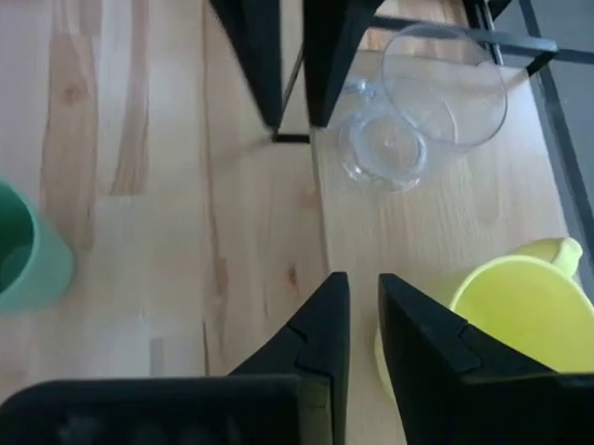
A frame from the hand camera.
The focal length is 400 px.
Ranking point x=272, y=239 and point x=421, y=58 by depth, the farther comes out as point x=272, y=239.
The range from the camera to point x=215, y=362 is 35.8 centimeters.
Of point x=267, y=69 and point x=84, y=197, nearest the camera position is point x=267, y=69.
In terms of distance to the camera, between point x=93, y=48 and point x=27, y=216 the larger belongs to point x=93, y=48.
